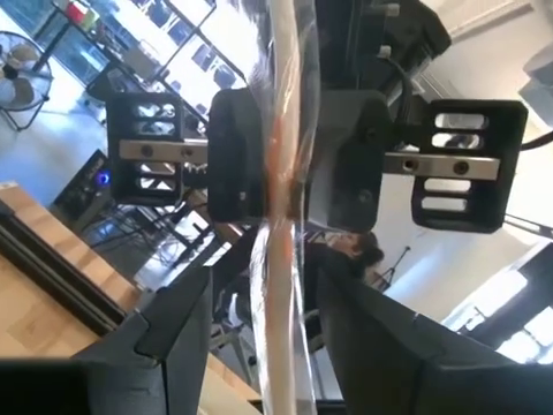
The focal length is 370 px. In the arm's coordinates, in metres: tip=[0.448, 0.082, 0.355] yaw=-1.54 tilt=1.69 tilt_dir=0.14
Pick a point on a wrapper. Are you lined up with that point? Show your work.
Wrapper: at (281, 347)
Going straight down, the gripper lands at: (268, 280)
Gap right in the image ≈ 0.016 m
Gap up in the image ≈ -0.004 m
Image right, in the arm's axes = (cos(yaw), sin(yaw)) = (cos(-1.54), sin(-1.54)) = (0.031, -1.000)
Image up, in the arm's axes = (-sin(yaw), cos(yaw)) = (1.000, 0.031)
Move = gap right · image right + gap up · image up = 0.016 · (0.031, -1.000) + (-0.004) · (1.000, 0.031) = (-0.004, -0.016) m
Goal = tip + move = (0.448, 0.082) + (-0.004, -0.016) = (0.444, 0.066) m
Length of the move = √((-0.004)² + (-0.016)²) = 0.016 m
Lined up (within 0.02 m)? 0.016 < 0.02, so yes
